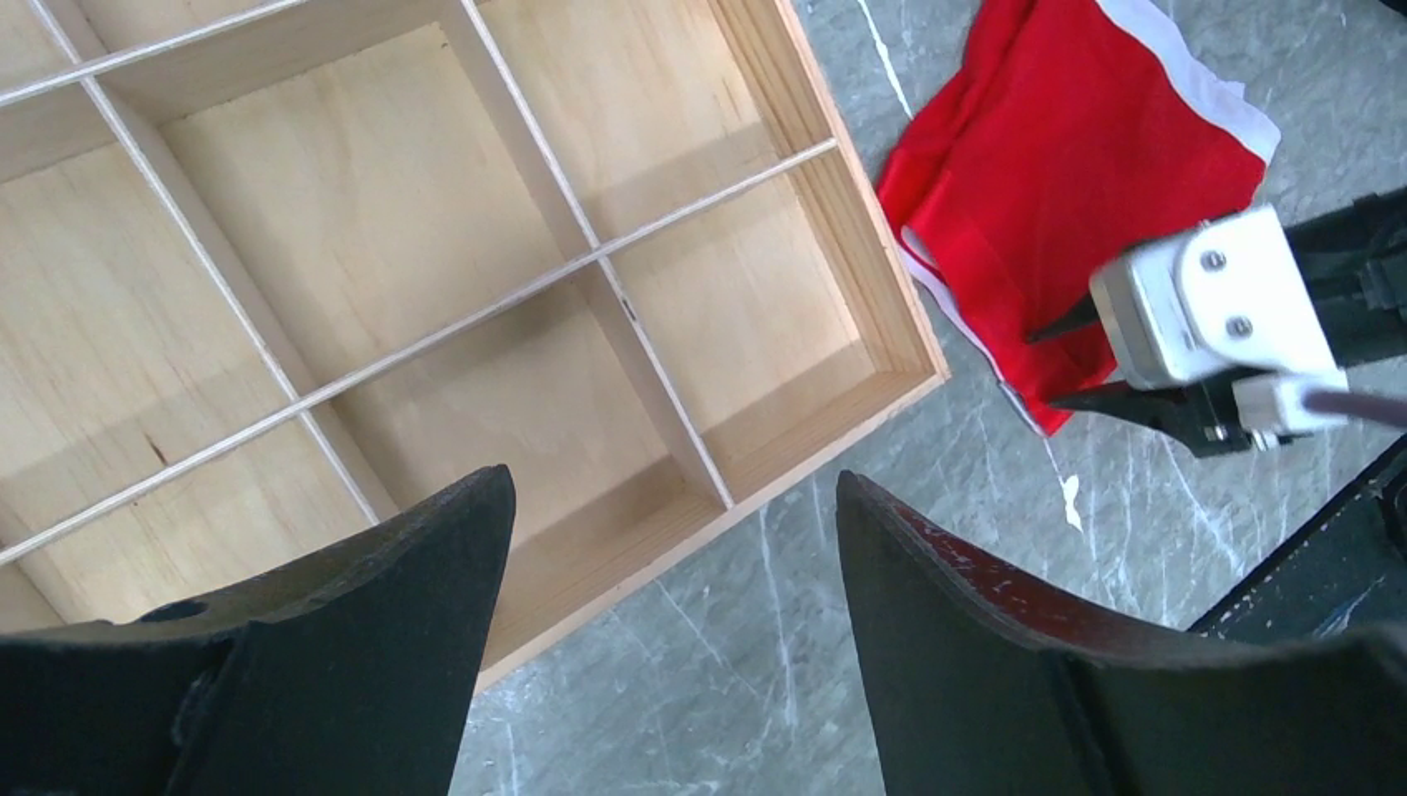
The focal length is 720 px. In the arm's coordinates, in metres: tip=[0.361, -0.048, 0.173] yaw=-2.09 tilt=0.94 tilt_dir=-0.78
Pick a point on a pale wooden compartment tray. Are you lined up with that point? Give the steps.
Pale wooden compartment tray: at (427, 239)
Going straight down, the gripper lands at: (563, 446)
Gap right in the image ≈ -0.054 m
Gap up in the image ≈ 0.081 m
Image right, in the arm's axes = (cos(yaw), sin(yaw)) = (cos(-2.09), sin(-2.09)) = (-0.496, -0.868)
Image up, in the arm's axes = (-sin(yaw), cos(yaw)) = (0.868, -0.496)
Move = gap right × image right + gap up × image up = -0.054 × (-0.496, -0.868) + 0.081 × (0.868, -0.496) = (0.097, 0.007) m
New position = tip + move = (0.361, -0.048) + (0.097, 0.007) = (0.458, -0.041) m
Distance to move = √(0.097² + 0.007²) = 0.097 m
Lined up (within 0.02 m)? 0.097 ≥ 0.02, so no
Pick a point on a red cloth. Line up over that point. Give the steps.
Red cloth: at (1087, 145)
Going straight down, the gripper lands at: (563, 446)
Gap right in the image ≈ 0.272 m
Gap up in the image ≈ 0.158 m
Image right, in the arm's axes = (cos(yaw), sin(yaw)) = (cos(-2.09), sin(-2.09)) = (-0.496, -0.868)
Image up, in the arm's axes = (-sin(yaw), cos(yaw)) = (0.868, -0.496)
Move = gap right × image right + gap up × image up = 0.272 × (-0.496, -0.868) + 0.158 × (0.868, -0.496) = (0.002, -0.314) m
New position = tip + move = (0.361, -0.048) + (0.002, -0.314) = (0.363, -0.362) m
Distance to move = √(0.002² + (-0.314)²) = 0.314 m
Already lined up (within 0.02 m)? 0.314 ≥ 0.02, so no
